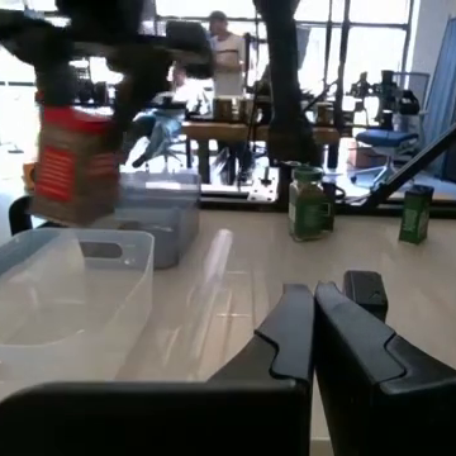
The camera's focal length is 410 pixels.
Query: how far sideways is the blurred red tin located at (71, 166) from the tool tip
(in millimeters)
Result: Left by 153 mm.
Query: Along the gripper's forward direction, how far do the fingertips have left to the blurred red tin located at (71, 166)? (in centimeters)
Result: Approx. 19 cm.
